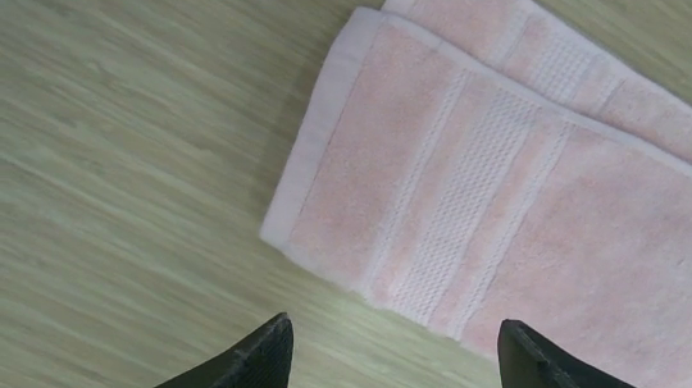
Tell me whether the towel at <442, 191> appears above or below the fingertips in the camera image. Above.
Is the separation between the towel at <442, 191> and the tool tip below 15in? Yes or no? Yes.
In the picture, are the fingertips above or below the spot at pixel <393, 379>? Above.
